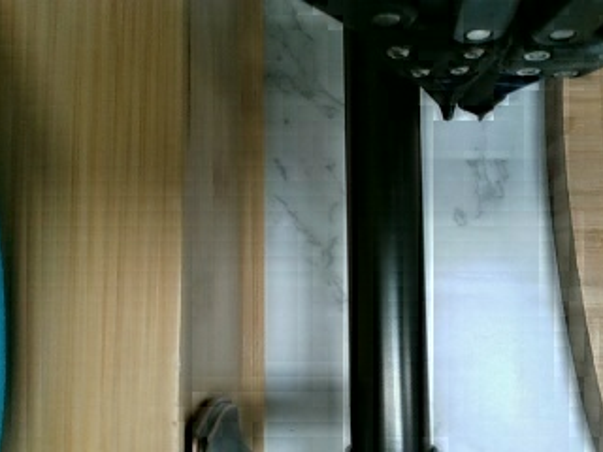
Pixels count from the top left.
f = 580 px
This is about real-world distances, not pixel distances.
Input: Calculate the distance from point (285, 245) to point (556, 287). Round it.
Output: 4 inches.
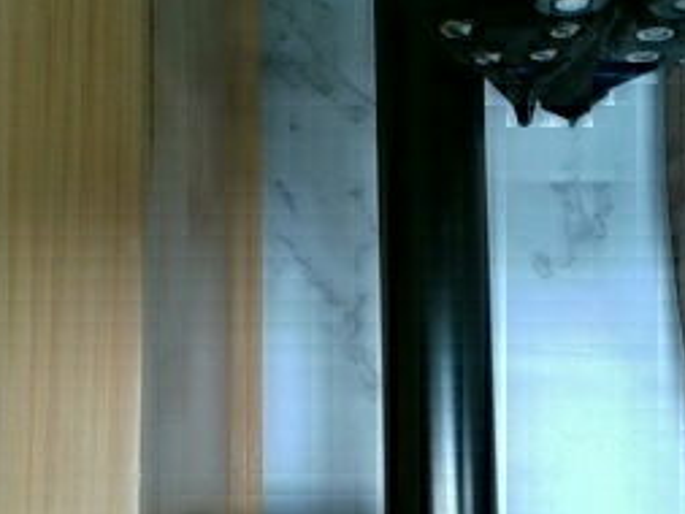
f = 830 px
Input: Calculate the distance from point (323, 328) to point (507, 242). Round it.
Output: 2 inches.
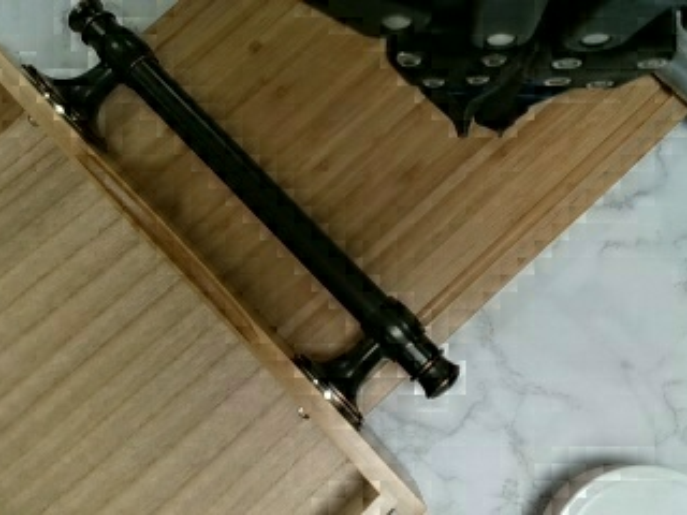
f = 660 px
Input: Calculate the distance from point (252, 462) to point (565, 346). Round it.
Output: 8 inches.
